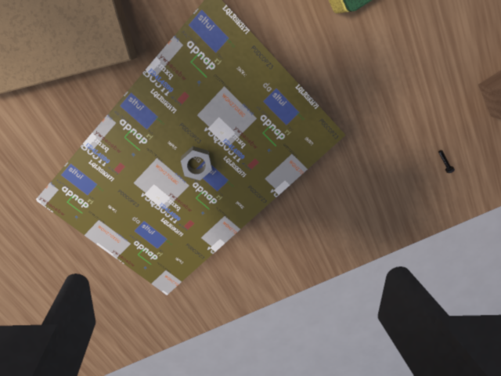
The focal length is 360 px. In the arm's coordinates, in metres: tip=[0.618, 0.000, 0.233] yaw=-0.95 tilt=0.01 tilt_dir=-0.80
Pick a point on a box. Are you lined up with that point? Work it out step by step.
Box: pixel (29, 40)
Spot straight below the gripper: (213, 148)
Gap right in the image ≈ -0.107 m
Gap up in the image ≈ 0.073 m
Image right, in the arm's axes = (cos(yaw), sin(yaw)) = (cos(-0.95), sin(-0.95)) = (0.582, -0.813)
Image up, in the arm's axes = (-sin(yaw), cos(yaw)) = (0.813, 0.582)
Move = gap right × image right + gap up × image up = -0.107 × (0.582, -0.813) + 0.073 × (0.813, 0.582) = (-0.003, 0.129) m
Target = tip + move = (0.618, 0.000) + (-0.003, 0.129) = (0.615, 0.129) m
Length of the move = √((-0.003)² + 0.129²) = 0.129 m
Lined up (within 0.02 m)? 0.129 ≥ 0.02, so no
